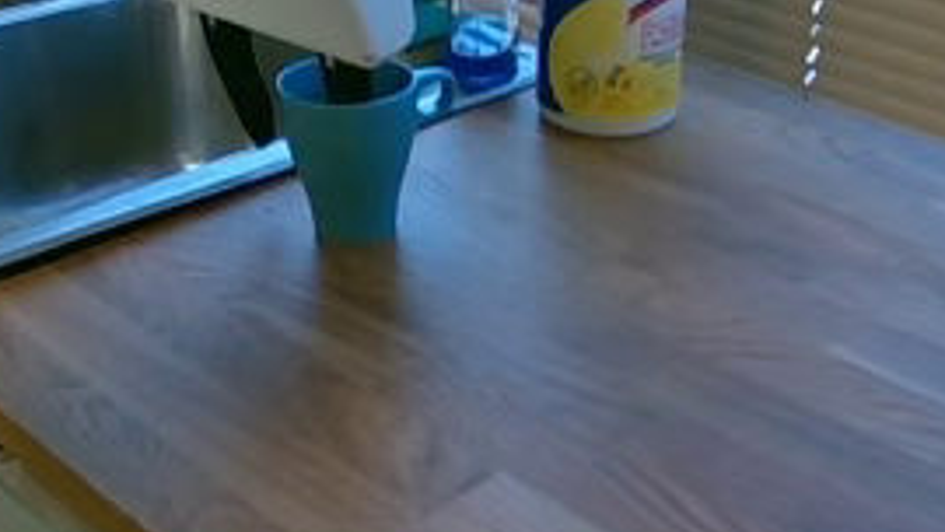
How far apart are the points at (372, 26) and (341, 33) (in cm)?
2.6
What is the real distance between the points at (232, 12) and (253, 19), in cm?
1.9
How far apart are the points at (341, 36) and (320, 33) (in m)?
0.017
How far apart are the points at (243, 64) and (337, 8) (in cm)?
13.7
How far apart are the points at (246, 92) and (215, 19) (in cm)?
5.1
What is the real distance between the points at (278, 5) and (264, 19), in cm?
2.0
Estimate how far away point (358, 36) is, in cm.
73.3
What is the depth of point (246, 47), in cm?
84.7
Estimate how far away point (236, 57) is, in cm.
84.3
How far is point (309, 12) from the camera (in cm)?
75.3
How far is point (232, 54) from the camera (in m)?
0.840
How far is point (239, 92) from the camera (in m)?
0.858
